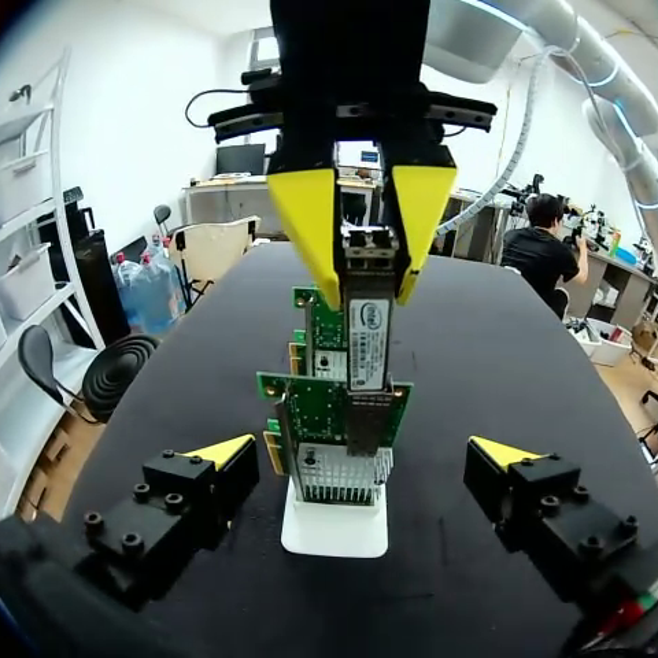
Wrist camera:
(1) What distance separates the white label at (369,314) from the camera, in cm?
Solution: 8.2 cm.
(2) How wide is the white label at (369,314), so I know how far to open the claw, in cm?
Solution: 1.1 cm.
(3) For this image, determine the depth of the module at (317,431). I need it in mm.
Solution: 135 mm.
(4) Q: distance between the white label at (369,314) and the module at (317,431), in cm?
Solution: 7.8 cm.
